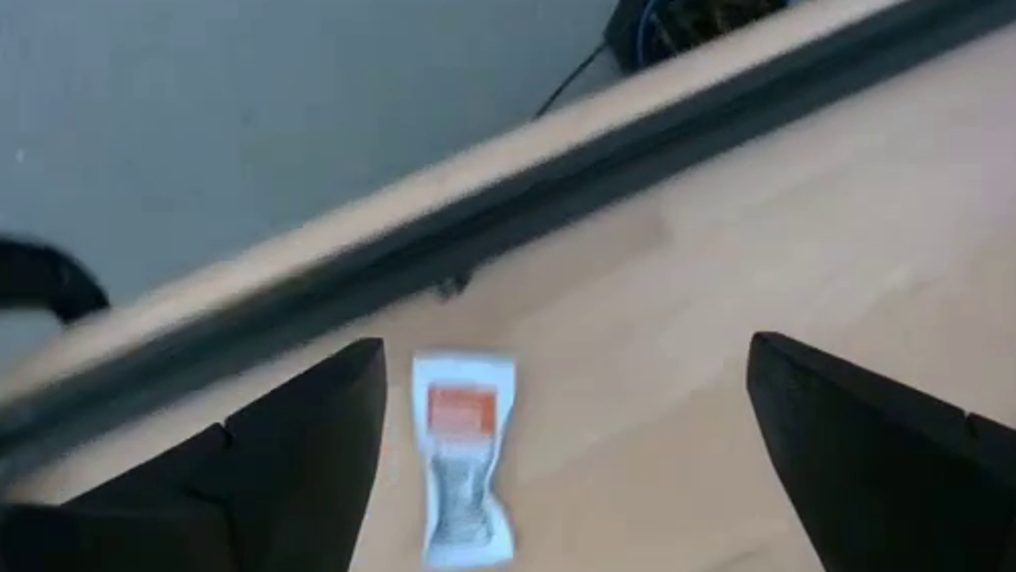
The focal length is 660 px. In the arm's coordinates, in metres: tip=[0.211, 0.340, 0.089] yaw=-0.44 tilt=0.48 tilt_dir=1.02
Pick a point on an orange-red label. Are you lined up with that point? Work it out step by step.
Orange-red label: at (463, 405)
Spot straight below the gripper: (519, 342)
Offset right in the image ≈ -0.017 m
Offset up in the image ≈ -0.019 m
Image right, in the arm's axes = (cos(yaw), sin(yaw)) = (cos(-0.44), sin(-0.44)) = (0.905, -0.426)
Image up, in the arm's axes = (-sin(yaw), cos(yaw)) = (0.426, 0.905)
Move = offset right × image right + offset up × image up = -0.017 × (0.905, -0.426) + (-0.019) × (0.426, 0.905) = (-0.023, -0.010) m
Target = tip + move = (0.211, 0.340) + (-0.023, -0.010) = (0.188, 0.330) m
Length of the move = √((-0.023)² + (-0.010)²) = 0.025 m
Lined up (within 0.02 m)? 0.025 ≥ 0.02, so no
